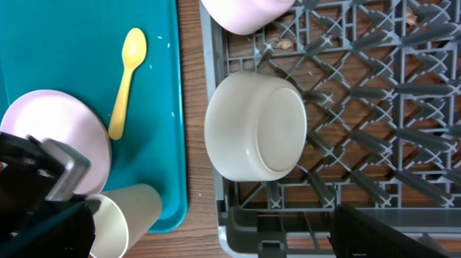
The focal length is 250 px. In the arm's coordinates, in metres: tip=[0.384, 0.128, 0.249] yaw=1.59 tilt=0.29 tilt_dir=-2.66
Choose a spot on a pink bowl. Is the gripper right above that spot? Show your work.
Pink bowl: at (245, 7)
Where the gripper would land: (231, 140)
Gap right in the image ≈ 0.008 m
Gap up in the image ≈ 0.116 m
Image right, in the arm's axes = (cos(yaw), sin(yaw)) = (cos(1.59), sin(1.59)) = (-0.019, 1.000)
Image up, in the arm's axes = (-sin(yaw), cos(yaw)) = (-1.000, -0.019)
Move = gap right × image right + gap up × image up = 0.008 × (-0.019, 1.000) + 0.116 × (-1.000, -0.019) = (-0.116, 0.006) m
Goal = tip + move = (0.384, 0.128) + (-0.116, 0.006) = (0.268, 0.134) m
Distance to move = √((-0.116)² + 0.006²) = 0.116 m
Lined up (within 0.02 m)? 0.116 ≥ 0.02, so no
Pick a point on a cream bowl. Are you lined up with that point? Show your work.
Cream bowl: at (256, 126)
Where the gripper would land: (231, 140)
Gap right in the image ≈ 0.020 m
Gap up in the image ≈ 0.015 m
Image right, in the arm's axes = (cos(yaw), sin(yaw)) = (cos(1.59), sin(1.59)) = (-0.019, 1.000)
Image up, in the arm's axes = (-sin(yaw), cos(yaw)) = (-1.000, -0.019)
Move = gap right × image right + gap up × image up = 0.020 × (-0.019, 1.000) + 0.015 × (-1.000, -0.019) = (-0.015, 0.020) m
Goal = tip + move = (0.384, 0.128) + (-0.015, 0.020) = (0.369, 0.148) m
Distance to move = √((-0.015)² + 0.020²) = 0.025 m
Lined up (within 0.02 m)? 0.025 ≥ 0.02, so no
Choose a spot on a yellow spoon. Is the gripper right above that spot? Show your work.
Yellow spoon: at (127, 80)
Where the gripper would land: (231, 140)
Gap right in the image ≈ -0.152 m
Gap up in the image ≈ 0.053 m
Image right, in the arm's axes = (cos(yaw), sin(yaw)) = (cos(1.59), sin(1.59)) = (-0.019, 1.000)
Image up, in the arm's axes = (-sin(yaw), cos(yaw)) = (-1.000, -0.019)
Move = gap right × image right + gap up × image up = -0.152 × (-0.019, 1.000) + 0.053 × (-1.000, -0.019) = (-0.050, -0.153) m
Goal = tip + move = (0.384, 0.128) + (-0.050, -0.153) = (0.334, -0.025) m
Distance to move = √((-0.050)² + (-0.153)²) = 0.161 m
Lined up (within 0.02 m)? 0.161 ≥ 0.02, so no
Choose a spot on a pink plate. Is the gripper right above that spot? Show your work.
Pink plate: at (55, 130)
Where the gripper would land: (231, 140)
Gap right in the image ≈ -0.279 m
Gap up in the image ≈ -0.025 m (measured in the arm's xy plane; from this camera angle, the point appears above the landing spot)
Image right, in the arm's axes = (cos(yaw), sin(yaw)) = (cos(1.59), sin(1.59)) = (-0.019, 1.000)
Image up, in the arm's axes = (-sin(yaw), cos(yaw)) = (-1.000, -0.019)
Move = gap right × image right + gap up × image up = -0.279 × (-0.019, 1.000) + (-0.025) × (-1.000, -0.019) = (0.030, -0.279) m
Goal = tip + move = (0.384, 0.128) + (0.030, -0.279) = (0.414, -0.151) m
Distance to move = √(0.030² + (-0.279)²) = 0.281 m
Lined up (within 0.02 m)? 0.281 ≥ 0.02, so no
